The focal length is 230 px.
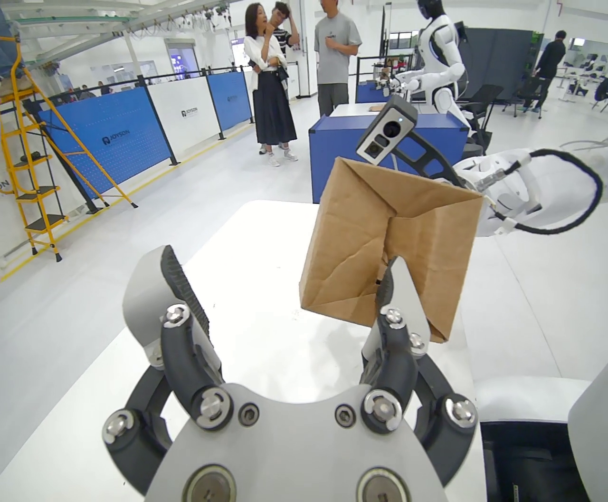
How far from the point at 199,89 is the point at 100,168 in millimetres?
2345

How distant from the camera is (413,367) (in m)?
0.074

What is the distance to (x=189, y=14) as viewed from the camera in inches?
168.33

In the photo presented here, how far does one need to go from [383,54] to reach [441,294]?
17.262 ft

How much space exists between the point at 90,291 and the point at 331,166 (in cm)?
174.4

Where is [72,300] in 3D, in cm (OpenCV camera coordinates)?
(-147.7, 28.6, 142.6)

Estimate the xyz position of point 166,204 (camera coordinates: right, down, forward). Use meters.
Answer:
(-1.363, -0.552, 2.371)

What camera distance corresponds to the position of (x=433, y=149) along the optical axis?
0.250m

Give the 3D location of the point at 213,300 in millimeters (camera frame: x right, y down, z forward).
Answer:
(-168, 89, 462)

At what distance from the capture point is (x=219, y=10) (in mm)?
4366

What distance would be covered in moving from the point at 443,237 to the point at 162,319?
0.138 meters

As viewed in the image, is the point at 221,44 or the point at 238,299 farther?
the point at 221,44

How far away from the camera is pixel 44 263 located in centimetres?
177.5

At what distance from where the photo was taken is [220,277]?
0.512m

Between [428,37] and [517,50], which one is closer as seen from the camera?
[428,37]

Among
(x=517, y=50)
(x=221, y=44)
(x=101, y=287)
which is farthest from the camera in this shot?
(x=221, y=44)

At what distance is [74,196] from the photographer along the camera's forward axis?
2265 mm

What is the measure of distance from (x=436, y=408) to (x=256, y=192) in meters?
2.463

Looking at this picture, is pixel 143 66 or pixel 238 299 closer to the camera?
pixel 238 299

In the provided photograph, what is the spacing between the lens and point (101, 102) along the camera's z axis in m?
2.304

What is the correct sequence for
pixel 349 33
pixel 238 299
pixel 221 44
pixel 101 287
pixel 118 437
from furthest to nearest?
pixel 221 44 > pixel 349 33 > pixel 101 287 > pixel 238 299 > pixel 118 437

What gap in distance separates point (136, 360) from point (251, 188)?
90.96 inches

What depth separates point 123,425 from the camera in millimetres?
64
